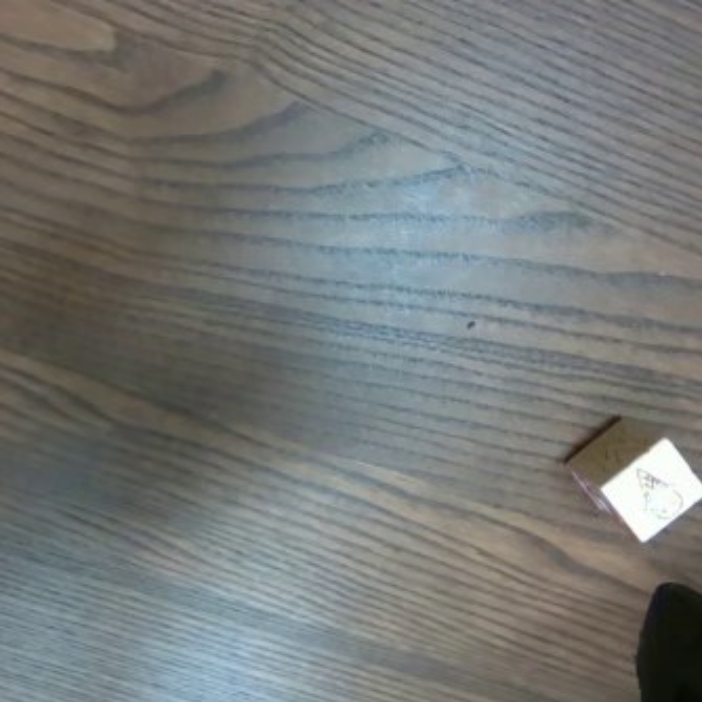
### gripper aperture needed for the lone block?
roughly 34 mm

